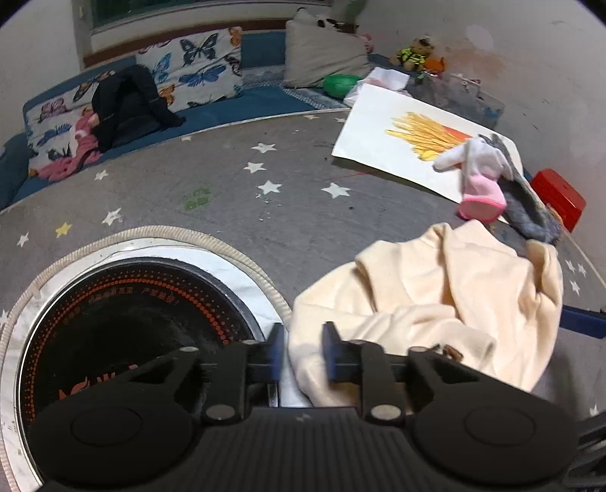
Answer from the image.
Question: From where this photo was taken, how far away is the grey star-patterned table at pixel (227, 197)? Measure in centimeters.
Answer: In camera coordinates, the grey star-patterned table at pixel (227, 197) has a depth of 27.8 cm.

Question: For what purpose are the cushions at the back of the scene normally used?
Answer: They are normally used to provide comfort and support when sitting or reclining.

Question: Measure the straight-line distance from the spot at pixel (216, 433) to the spot at pixel (452, 209). Measure in centimeters.
Answer: The distance separating the spot at pixel (216, 433) and the spot at pixel (452, 209) is roughly 32.4 cm.

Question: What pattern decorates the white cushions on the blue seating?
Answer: The white cushions are decorated with butterflies in various colours.

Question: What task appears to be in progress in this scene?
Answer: Handling or folding cream fabric

Question: How distant is the grey star-patterned table at pixel (227, 197) from the round black induction hob at pixel (125, 326)? Measure in centimeters.
Answer: The distance separating the round black induction hob at pixel (125, 326) and the grey star-patterned table at pixel (227, 197) is roughly 16.2 cm.

